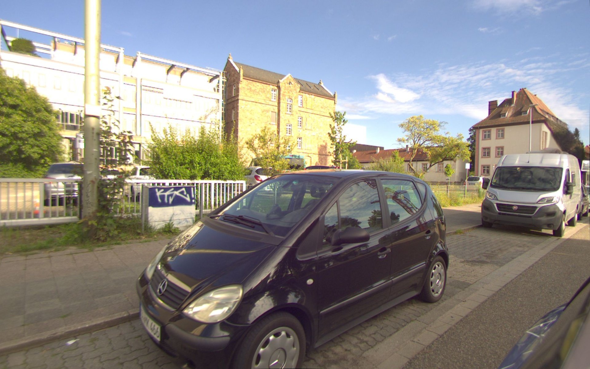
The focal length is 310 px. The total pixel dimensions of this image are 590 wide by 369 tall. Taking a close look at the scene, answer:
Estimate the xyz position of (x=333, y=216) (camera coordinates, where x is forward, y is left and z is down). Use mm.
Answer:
(4332, -602, 486)

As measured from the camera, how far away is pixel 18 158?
93.5ft

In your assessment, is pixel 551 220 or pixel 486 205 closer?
pixel 551 220

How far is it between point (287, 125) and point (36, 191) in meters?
50.5

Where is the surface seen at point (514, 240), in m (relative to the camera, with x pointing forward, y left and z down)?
(7.84, -5.75, 1.48)

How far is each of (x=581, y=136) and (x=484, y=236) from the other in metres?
94.6

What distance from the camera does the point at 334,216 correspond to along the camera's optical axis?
4372mm

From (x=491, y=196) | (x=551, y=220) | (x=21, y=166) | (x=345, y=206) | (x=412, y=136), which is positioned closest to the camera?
(x=345, y=206)

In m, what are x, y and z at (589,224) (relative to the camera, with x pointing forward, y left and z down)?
(11.33, -11.07, 1.57)

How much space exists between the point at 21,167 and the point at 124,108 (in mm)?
15026

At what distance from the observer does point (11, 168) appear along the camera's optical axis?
28459 mm

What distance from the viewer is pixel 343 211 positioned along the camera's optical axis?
4.38m

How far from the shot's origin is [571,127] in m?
59.9

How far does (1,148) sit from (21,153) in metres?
2.00

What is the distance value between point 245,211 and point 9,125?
32.6 meters

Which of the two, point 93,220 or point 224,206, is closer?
point 224,206

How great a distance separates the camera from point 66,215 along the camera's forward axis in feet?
23.4

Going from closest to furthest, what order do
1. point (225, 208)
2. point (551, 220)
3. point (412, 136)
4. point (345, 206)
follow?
point (225, 208), point (345, 206), point (551, 220), point (412, 136)

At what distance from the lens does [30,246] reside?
18.1 ft

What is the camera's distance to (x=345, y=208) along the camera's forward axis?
4364 millimetres

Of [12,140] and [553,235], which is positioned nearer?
[553,235]

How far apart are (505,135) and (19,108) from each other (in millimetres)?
69759

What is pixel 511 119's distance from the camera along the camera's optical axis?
55.5 meters
